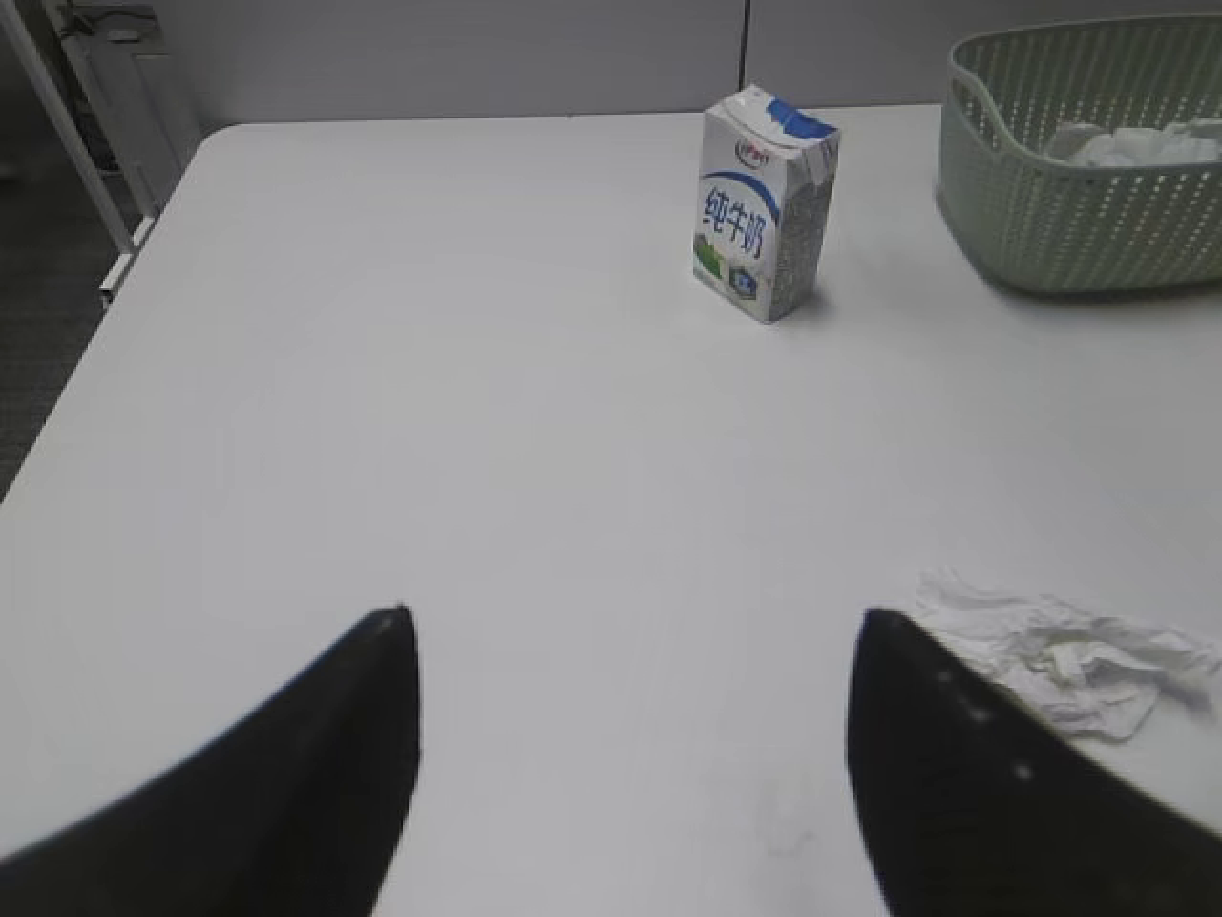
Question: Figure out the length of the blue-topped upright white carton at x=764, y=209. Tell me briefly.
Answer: Somewhere around 11.4cm.

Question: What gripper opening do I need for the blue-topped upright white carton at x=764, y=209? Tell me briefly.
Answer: Something like 6.9cm.

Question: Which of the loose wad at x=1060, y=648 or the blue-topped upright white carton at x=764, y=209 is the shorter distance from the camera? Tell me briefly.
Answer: I'd say the loose wad.

